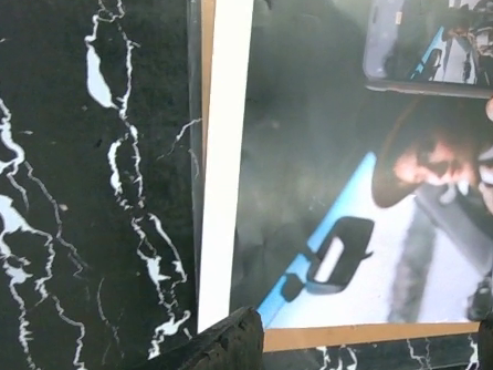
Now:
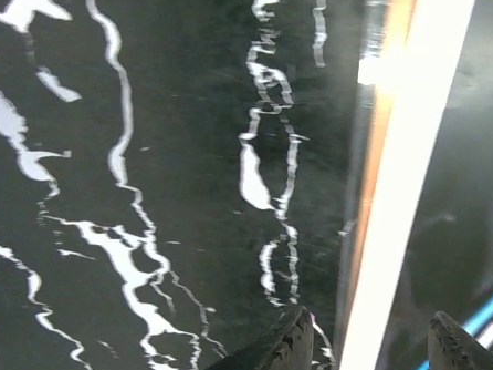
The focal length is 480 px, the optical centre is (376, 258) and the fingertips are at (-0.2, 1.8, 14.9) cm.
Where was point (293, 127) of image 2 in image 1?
[127, 35]
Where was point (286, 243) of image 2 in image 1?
[131, 142]
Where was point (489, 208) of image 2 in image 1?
[307, 119]
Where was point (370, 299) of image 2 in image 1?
[217, 207]
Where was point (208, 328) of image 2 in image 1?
[61, 228]
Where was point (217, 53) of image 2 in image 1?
out of view
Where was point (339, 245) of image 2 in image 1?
[175, 149]
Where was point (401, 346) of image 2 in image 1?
[255, 256]
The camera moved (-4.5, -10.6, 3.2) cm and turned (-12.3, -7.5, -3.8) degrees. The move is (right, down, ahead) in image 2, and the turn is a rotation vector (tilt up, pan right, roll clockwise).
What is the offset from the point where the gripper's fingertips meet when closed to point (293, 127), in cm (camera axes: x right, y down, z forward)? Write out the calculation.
Match in image 1: (127, 35)
Lens distortion: small
With the camera's turn undone = (127, 35) rotated by (12.3, 7.5, 3.8) degrees = (194, -104)
Shift in y = -104 − 127 = -231 px
Pixels from centre = -104 − 258 = -362 px
Depth = (focal length × move down − pixels from centre × move ahead) / shift = (480 × (-10.6) − (-362) × 3.2) / (-231) = (-5088 − (-1158.4)) / (-231) = -3929.6 / (-231) = 17.0 cm
Right of the camera = (x − centre x) × depth / focal length = (293 − 376) × 17.0 / 480 = -2.9 cm
Down from the camera = (y − centre y) × depth / focal length = (127 − 258) × 17.0 / 480 = -4.6 cm
From the fingertips = (right, down, depth) − fingertips = (-2.9, -4.6, 17.0) − (-0.2, 1.8, 14.9) = (-2.7, -6.4, 2.1) cm
Would closing now pinch that exact spot? no
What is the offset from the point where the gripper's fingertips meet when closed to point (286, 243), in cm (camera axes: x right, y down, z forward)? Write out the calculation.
Match in image 1: (131, 142)
Lens distortion: small
With the camera's turn undone = (131, 142) rotated by (12.3, 7.5, 3.8) degrees = (201, 21)
Shift in y = 21 − 243 = -222 px
Pixels from centre = 21 − 258 = -237 px
Depth = (focal length × move down − pixels from centre × move ahead) / shift = (480 × (-10.6) − (-237) × 3.2) / (-222) = (-5088 − (-758.4)) / (-222) = -4329.6 / (-222) = 19.5 cm
Right of the camera = (x − centre x) × depth / focal length = (286 − 376) × 19.5 / 480 = -3.7 cm
Down from the camera = (y − centre y) × depth / focal length = (243 − 258) × 19.5 / 480 = -0.6 cm
From the fingertips = (right, down, depth) − fingertips = (-3.7, -0.6, 19.5) − (-0.2, 1.8, 14.9) = (-3.5, -2.4, 4.6) cm
Would closing now pinch that exact spot? no
